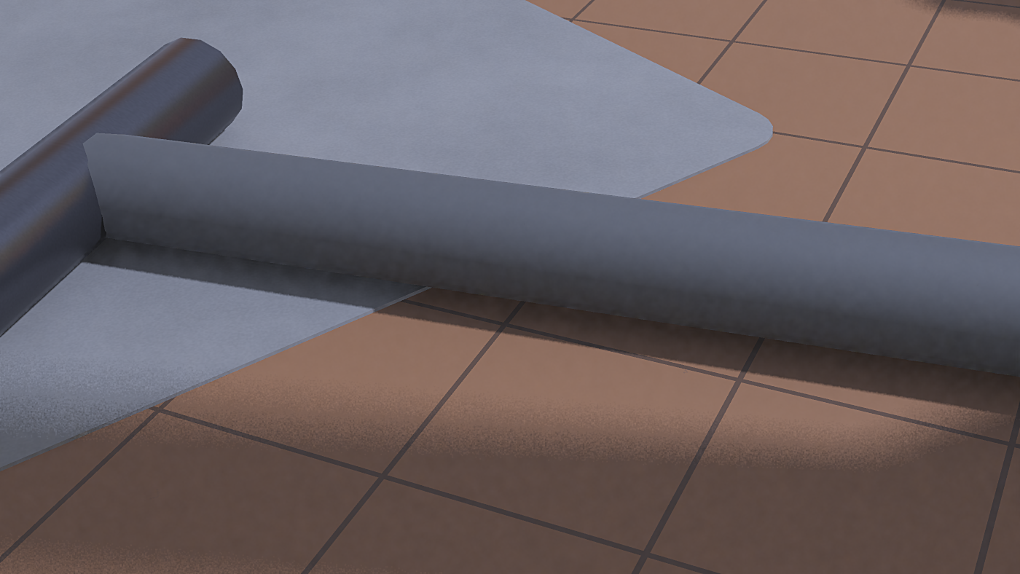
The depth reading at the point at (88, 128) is 31.8 cm.
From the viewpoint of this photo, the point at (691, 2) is 43.2 cm away.
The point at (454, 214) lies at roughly 28.3 cm from the camera.
